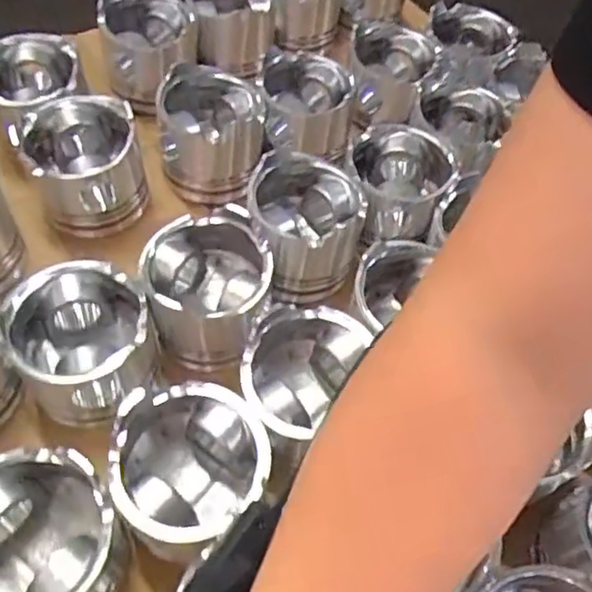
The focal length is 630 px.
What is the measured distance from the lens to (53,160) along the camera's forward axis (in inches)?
21.67

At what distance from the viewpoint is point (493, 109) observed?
1.930ft

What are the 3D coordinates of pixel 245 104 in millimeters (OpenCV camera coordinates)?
(-46, -173, 570)

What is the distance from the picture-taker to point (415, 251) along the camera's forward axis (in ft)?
1.53

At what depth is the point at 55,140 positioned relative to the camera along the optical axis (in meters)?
0.54

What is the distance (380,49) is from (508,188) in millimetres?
489

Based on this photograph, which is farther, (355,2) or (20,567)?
(355,2)

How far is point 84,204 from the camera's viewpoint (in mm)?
511

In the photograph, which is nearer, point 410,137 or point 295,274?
point 295,274

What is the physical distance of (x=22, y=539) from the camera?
1.242ft

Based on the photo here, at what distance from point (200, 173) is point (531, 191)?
0.39 metres

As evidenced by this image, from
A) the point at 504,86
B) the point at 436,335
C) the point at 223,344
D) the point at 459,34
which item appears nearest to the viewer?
the point at 436,335

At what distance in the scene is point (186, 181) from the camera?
56.5cm

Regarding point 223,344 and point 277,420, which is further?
point 223,344

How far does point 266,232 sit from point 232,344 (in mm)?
90

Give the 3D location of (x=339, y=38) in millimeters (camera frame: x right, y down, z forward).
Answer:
(52, -304, 740)

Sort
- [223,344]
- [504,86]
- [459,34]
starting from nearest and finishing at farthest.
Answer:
[223,344] < [504,86] < [459,34]

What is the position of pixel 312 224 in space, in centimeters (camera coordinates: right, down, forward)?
(1.4, -6.1, 53.2)

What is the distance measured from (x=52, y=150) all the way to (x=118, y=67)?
0.12 metres

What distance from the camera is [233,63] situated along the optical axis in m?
0.68

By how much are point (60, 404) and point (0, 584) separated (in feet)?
0.39

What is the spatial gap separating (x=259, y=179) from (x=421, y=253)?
14.2 centimetres

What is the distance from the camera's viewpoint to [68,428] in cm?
44.0
